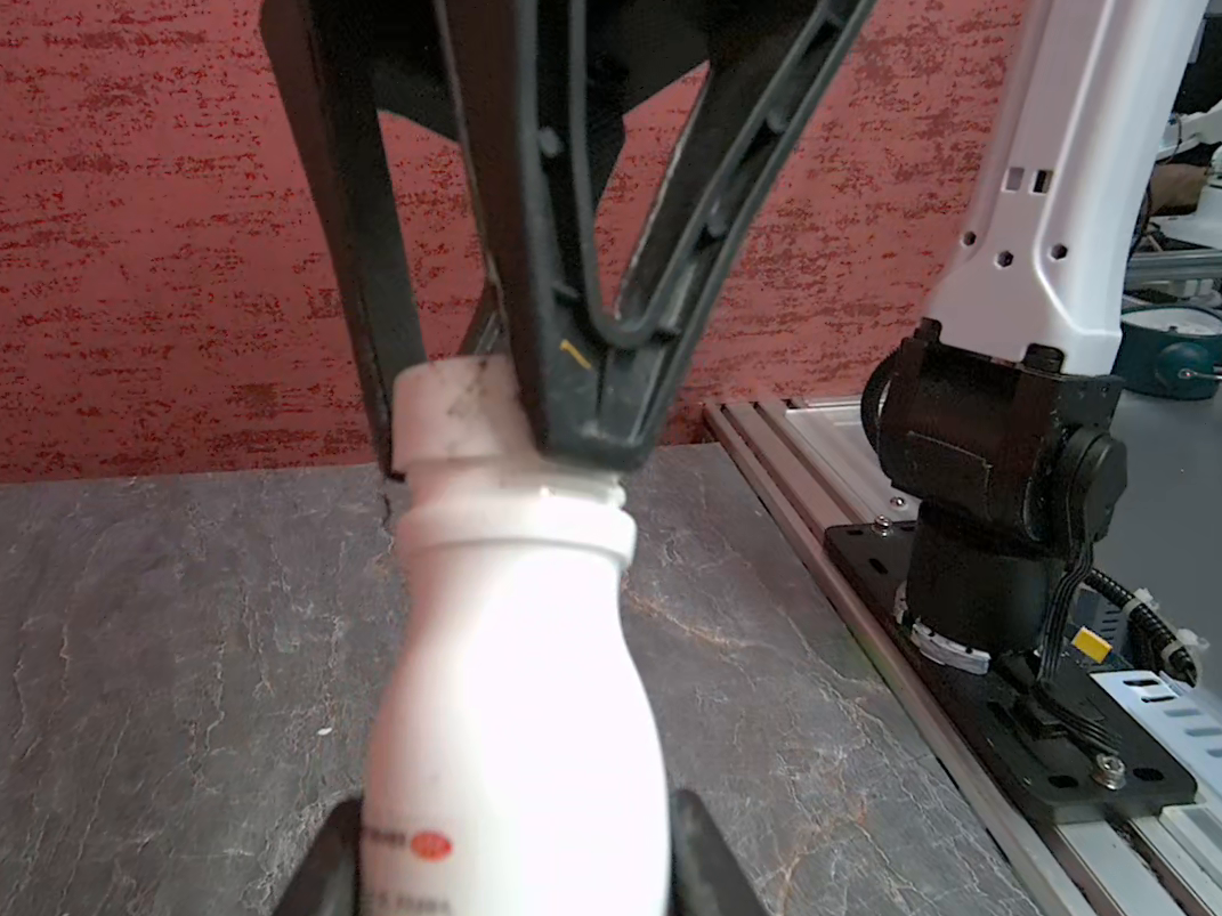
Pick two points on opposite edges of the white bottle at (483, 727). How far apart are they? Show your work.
Real span ≈ 3.0 cm
Edge pixels: (377, 720), (657, 739)
Apparent span = √((657 − 377)² + (739 − 720)²) = 281 px
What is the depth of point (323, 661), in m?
0.408
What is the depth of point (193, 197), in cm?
60.4
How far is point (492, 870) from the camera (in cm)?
7.1
